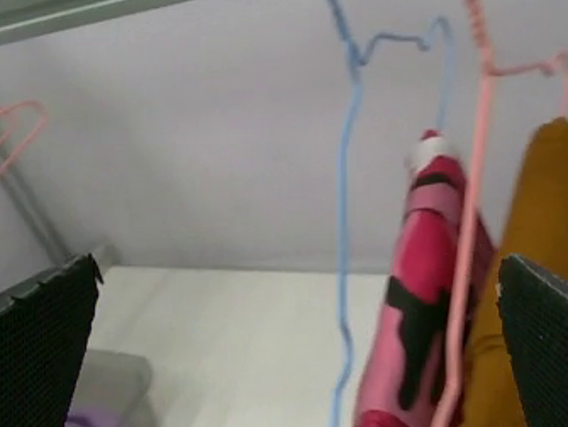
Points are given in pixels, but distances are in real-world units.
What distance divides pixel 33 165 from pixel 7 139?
0.05m

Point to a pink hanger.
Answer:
(480, 117)

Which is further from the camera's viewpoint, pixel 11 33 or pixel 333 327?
pixel 333 327

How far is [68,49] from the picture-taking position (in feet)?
2.79

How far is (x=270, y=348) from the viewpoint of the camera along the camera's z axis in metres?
0.83

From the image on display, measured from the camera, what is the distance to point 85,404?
0.81m

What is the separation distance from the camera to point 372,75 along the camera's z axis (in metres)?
0.71

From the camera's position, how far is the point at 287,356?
0.81 meters

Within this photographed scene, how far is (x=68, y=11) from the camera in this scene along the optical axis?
398 millimetres

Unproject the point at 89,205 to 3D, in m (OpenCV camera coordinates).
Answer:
(-0.302, -0.013, 1.046)

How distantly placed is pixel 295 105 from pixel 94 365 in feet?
1.24

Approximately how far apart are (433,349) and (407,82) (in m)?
0.38

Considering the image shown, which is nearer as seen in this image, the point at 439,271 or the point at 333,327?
the point at 439,271

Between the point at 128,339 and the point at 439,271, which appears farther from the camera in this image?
the point at 128,339

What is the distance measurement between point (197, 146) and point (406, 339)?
551 millimetres

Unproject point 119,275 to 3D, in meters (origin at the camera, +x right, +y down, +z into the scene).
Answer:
(-0.260, 0.097, 1.073)

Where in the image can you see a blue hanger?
(351, 100)

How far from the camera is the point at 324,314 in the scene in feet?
2.77

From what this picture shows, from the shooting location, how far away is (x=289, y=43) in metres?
0.72
